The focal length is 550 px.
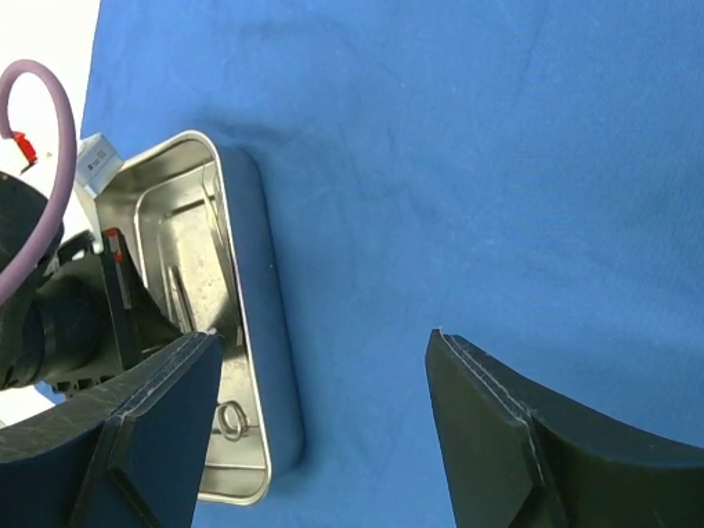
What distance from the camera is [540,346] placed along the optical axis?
0.269m

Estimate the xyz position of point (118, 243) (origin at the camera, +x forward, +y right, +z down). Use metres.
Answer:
(0.317, -0.139, -0.012)

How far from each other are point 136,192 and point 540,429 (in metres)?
0.410

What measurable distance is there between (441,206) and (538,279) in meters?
0.063

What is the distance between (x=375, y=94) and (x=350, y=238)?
84 mm

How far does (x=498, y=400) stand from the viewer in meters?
0.095

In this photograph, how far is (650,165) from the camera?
0.242 metres

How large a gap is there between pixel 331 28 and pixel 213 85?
103mm

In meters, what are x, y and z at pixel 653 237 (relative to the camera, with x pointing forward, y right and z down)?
(0.242, 0.131, -0.012)

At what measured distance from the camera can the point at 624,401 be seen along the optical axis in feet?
0.820

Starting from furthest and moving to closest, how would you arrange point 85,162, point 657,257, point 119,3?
point 119,3 → point 85,162 → point 657,257

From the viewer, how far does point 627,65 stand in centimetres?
24.5

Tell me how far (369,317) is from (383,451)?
79 mm

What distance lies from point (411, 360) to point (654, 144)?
159 millimetres

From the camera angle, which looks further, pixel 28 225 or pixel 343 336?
pixel 343 336

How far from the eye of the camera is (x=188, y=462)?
11.8 cm

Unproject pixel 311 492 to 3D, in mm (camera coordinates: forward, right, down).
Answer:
(349, -26, 148)

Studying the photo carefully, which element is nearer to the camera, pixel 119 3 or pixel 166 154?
pixel 166 154

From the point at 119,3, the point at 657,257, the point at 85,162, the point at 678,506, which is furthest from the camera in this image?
the point at 119,3

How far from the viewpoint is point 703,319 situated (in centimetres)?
23.3

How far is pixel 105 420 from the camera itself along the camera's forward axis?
0.266ft

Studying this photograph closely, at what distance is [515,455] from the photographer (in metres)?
0.085
